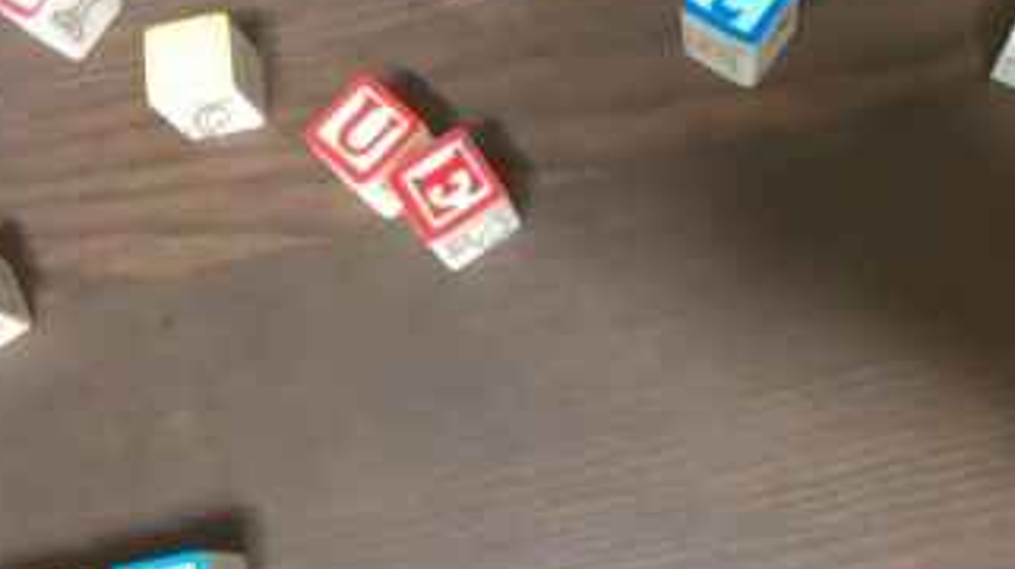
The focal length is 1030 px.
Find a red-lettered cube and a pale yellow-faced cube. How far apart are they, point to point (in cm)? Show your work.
Red-lettered cube: pixel (450, 191), depth ≈ 33.0 cm
Pale yellow-faced cube: pixel (203, 67), depth ≈ 35.0 cm
Gap in the image plane ≈ 9.9 cm
Depth gap = 35.0 - 33.0 = 2.0 cm
Straight-line distance = sqrt(gap in the image plane^2 + depth gap^2) = sqrt(9.9^2 + 2.0^2) = 10.1 cm
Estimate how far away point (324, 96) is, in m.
0.378
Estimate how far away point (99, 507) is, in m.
0.345
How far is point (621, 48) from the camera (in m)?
0.372
